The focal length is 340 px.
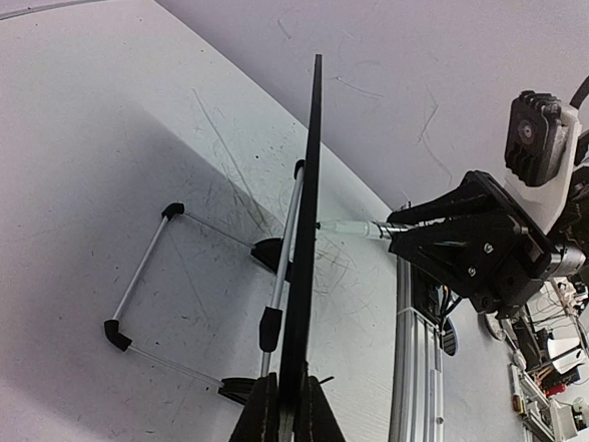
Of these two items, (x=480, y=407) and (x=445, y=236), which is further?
(x=480, y=407)

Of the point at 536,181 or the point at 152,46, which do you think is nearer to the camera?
the point at 536,181

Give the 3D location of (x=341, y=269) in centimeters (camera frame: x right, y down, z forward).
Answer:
(6.5, 6.7, 46.7)

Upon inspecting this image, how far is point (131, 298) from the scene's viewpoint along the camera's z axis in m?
0.250

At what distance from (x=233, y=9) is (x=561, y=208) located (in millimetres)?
641

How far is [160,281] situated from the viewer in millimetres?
276

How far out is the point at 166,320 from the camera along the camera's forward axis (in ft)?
0.855

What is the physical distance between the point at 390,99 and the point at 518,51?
0.907 ft

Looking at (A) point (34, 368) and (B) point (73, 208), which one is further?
(B) point (73, 208)

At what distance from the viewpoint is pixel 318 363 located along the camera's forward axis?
0.343 meters

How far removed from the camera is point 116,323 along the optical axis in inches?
8.86

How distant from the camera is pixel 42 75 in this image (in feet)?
0.946

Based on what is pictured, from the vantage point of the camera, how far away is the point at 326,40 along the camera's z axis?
57.5 centimetres

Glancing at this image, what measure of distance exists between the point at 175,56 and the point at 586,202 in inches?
22.38

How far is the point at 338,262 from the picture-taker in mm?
472

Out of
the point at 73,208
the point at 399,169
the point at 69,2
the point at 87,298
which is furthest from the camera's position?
the point at 399,169

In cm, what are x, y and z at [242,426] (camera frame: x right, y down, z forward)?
(-1.1, 4.6, 6.6)

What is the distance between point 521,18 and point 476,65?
135mm

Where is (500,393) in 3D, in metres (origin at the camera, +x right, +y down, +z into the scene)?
(0.469, 0.394, 0.613)

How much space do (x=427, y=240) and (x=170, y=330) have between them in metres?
0.207

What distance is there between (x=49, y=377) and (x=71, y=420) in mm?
33

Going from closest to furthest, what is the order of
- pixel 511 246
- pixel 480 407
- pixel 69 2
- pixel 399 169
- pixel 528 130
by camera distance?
pixel 528 130, pixel 511 246, pixel 69 2, pixel 480 407, pixel 399 169

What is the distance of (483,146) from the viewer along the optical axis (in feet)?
1.997
